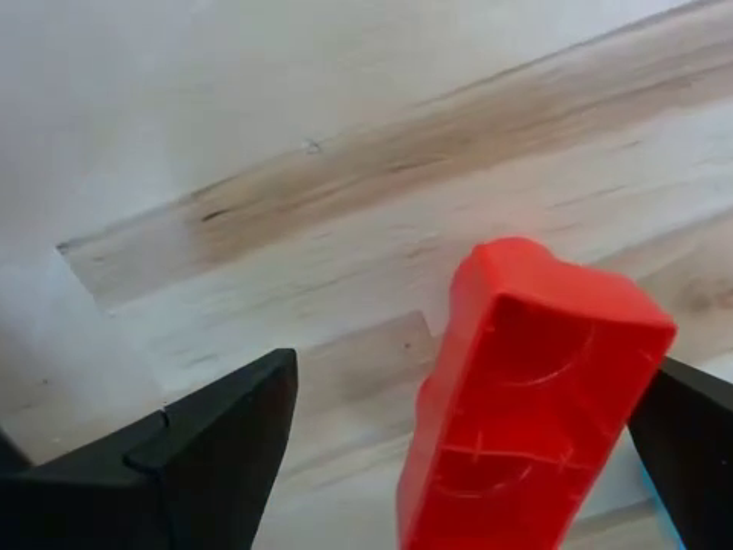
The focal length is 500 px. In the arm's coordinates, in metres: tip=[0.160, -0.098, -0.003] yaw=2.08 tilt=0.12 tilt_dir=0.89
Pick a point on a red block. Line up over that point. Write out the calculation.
Red block: at (533, 399)
Spot straight below the gripper: (460, 365)
Error right in the image ≈ 0.009 m
Error up in the image ≈ 0.011 m, after correcting for the viewing angle (in raw pixels, the point is below the landing spot)
Image right, in the arm's axes = (cos(yaw), sin(yaw)) = (cos(2.08), sin(2.08)) = (-0.487, 0.873)
Image up, in the arm's axes = (-sin(yaw), cos(yaw)) = (-0.873, -0.487)
Move = error right * image right + error up * image up = 0.009 * (-0.487, 0.873) + 0.011 * (-0.873, -0.487) = (-0.014, 0.002) m
New position = tip + move = (0.160, -0.098) + (-0.014, 0.002) = (0.146, -0.096) m
Length of the move = sqrt((-0.014)^2 + 0.002^2) = 0.014 m
Lined up before moving (within 0.02 m)? 0.014 < 0.02, so yes
